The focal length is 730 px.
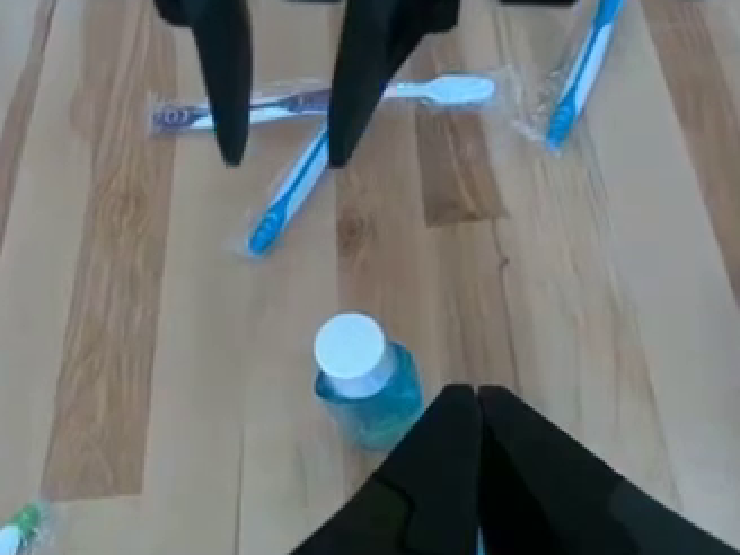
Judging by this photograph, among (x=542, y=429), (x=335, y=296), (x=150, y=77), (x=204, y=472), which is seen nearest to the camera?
(x=542, y=429)

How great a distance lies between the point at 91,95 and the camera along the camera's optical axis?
0.430 m

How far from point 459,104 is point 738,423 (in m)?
0.197

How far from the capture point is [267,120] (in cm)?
39.5

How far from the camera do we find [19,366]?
35.2 centimetres

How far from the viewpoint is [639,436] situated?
11.40 inches

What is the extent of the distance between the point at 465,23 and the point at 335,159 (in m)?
0.255

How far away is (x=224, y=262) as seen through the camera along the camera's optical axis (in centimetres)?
36.1

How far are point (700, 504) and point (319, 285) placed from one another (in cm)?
18.8

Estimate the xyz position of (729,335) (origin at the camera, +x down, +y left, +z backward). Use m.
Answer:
(0.025, -0.154, -0.303)

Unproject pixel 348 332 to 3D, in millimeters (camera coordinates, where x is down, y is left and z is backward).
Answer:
(18, 7, -231)

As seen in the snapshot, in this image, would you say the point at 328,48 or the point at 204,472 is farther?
the point at 328,48

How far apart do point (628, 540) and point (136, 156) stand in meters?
0.383

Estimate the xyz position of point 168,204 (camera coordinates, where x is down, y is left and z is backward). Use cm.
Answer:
(-3.8, 10.4, -38.3)

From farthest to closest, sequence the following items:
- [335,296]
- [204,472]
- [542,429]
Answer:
[335,296]
[204,472]
[542,429]

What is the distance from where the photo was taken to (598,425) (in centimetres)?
29.4

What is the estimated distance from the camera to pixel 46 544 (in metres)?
0.308

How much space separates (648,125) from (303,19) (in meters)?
0.207

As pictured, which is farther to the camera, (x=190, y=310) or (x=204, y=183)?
(x=204, y=183)

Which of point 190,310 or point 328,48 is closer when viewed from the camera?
point 190,310

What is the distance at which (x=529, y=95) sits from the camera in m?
0.381

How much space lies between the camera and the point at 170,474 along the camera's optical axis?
314mm

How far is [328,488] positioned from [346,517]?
244 mm
